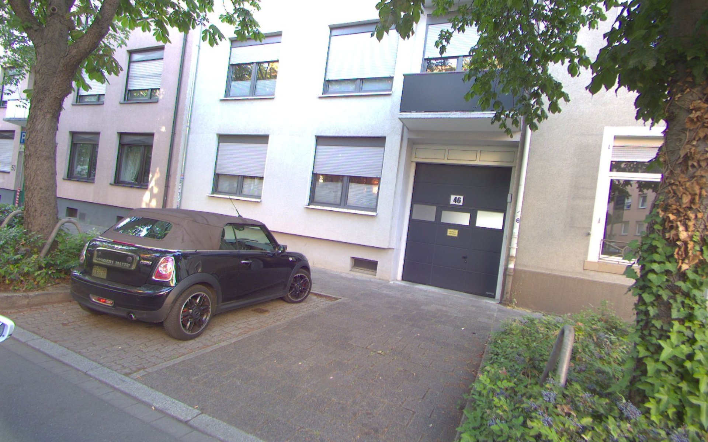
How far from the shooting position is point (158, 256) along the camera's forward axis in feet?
13.2

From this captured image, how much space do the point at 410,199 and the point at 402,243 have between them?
3.68 ft

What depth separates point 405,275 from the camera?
9.59m

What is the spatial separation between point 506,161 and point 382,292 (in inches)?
164

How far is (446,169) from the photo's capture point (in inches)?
364

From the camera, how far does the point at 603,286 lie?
23.6 ft

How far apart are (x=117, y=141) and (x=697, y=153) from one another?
53.8 ft

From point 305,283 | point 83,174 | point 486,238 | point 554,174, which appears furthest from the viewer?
point 83,174

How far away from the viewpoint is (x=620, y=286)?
7054mm

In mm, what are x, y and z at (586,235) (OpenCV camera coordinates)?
(4687, 82, 7386)

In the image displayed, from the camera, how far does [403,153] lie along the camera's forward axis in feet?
29.8

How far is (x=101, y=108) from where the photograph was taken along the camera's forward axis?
14.3 meters

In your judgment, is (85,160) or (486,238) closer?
(486,238)

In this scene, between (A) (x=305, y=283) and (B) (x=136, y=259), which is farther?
(A) (x=305, y=283)

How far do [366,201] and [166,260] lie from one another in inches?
245

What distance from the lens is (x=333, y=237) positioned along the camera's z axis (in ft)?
31.9

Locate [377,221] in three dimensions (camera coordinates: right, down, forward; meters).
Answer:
(0.55, -0.22, 9.21)

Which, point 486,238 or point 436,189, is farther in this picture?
point 436,189

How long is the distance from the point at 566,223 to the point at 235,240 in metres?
6.54

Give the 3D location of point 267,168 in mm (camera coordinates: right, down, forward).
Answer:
(-2603, -1785, 10724)

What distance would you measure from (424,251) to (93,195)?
42.9 ft

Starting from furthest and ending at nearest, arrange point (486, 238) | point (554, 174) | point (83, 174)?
1. point (83, 174)
2. point (486, 238)
3. point (554, 174)

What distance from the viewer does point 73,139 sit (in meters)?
15.1
